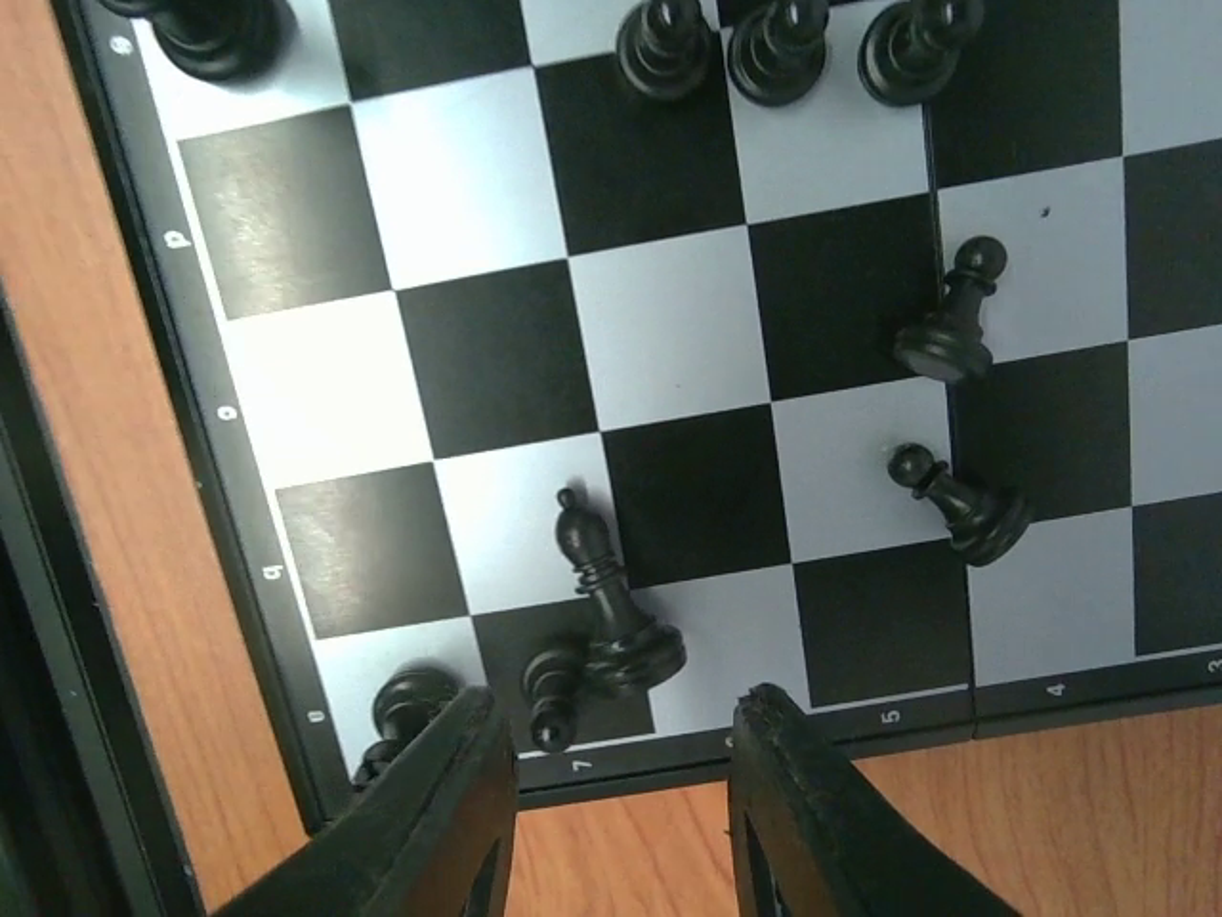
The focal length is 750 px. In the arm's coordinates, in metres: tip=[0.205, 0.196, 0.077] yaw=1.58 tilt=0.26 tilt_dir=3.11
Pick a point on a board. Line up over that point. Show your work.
Board: at (461, 281)
Where the gripper would land: (619, 604)
Offset right in the picture ≈ -0.028 m
Offset up in the picture ≈ 0.056 m
Picture right, in the arm's axes = (cos(yaw), sin(yaw)) = (cos(1.58), sin(1.58)) = (-0.009, 1.000)
Picture up, in the arm's axes = (-sin(yaw), cos(yaw)) = (-1.000, -0.009)
Move = offset right × picture right + offset up × picture up = -0.028 × (-0.009, 1.000) + 0.056 × (-1.000, -0.009) = (-0.056, -0.029) m
Target = tip + move = (0.205, 0.196) + (-0.056, -0.029) = (0.149, 0.167) m
Length of the move = √((-0.056)² + (-0.029)²) = 0.063 m
Lined up before moving (within 0.02 m)? 0.063 ≥ 0.02, so no
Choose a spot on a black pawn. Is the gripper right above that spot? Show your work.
Black pawn: at (986, 520)
Where the gripper would land: (619, 604)
Offset right in the picture ≈ 0.062 m
Offset up in the picture ≈ 0.016 m
Picture right, in the arm's axes = (cos(yaw), sin(yaw)) = (cos(1.58), sin(1.58)) = (-0.009, 1.000)
Picture up, in the arm's axes = (-sin(yaw), cos(yaw)) = (-1.000, -0.009)
Move = offset right × picture right + offset up × picture up = 0.062 × (-0.009, 1.000) + 0.016 × (-1.000, -0.009) = (-0.017, 0.062) m
Target = tip + move = (0.205, 0.196) + (-0.017, 0.062) = (0.188, 0.258) m
Length of the move = √((-0.017)² + 0.062²) = 0.064 m
Lined up (within 0.02 m)? 0.064 ≥ 0.02, so no
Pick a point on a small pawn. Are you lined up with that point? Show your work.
Small pawn: at (778, 46)
Where the gripper would land: (619, 604)
Offset right in the picture ≈ 0.022 m
Offset up in the picture ≈ 0.089 m
Picture right, in the arm's axes = (cos(yaw), sin(yaw)) = (cos(1.58), sin(1.58)) = (-0.009, 1.000)
Picture up, in the arm's axes = (-sin(yaw), cos(yaw)) = (-1.000, -0.009)
Move = offset right × picture right + offset up × picture up = 0.022 × (-0.009, 1.000) + 0.089 × (-1.000, -0.009) = (-0.089, 0.021) m
Target = tip + move = (0.205, 0.196) + (-0.089, 0.021) = (0.116, 0.217) m
Length of the move = √((-0.089)² + 0.021²) = 0.091 m
Lined up (within 0.02 m)? 0.091 ≥ 0.02, so no
